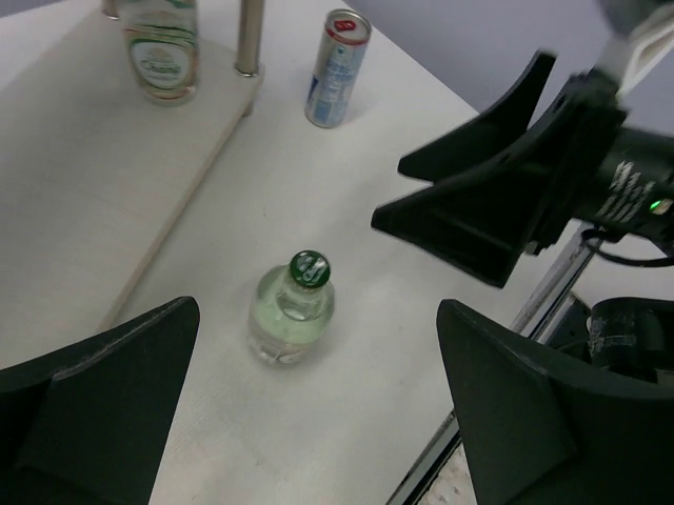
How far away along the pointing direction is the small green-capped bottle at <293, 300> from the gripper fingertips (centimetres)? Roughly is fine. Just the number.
7
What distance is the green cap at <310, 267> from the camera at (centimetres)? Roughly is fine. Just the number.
26
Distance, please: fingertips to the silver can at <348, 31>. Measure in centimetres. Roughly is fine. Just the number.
38
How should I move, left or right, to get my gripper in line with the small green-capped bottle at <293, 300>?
left
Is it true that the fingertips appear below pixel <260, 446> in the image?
no
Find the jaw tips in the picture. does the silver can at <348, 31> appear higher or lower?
higher
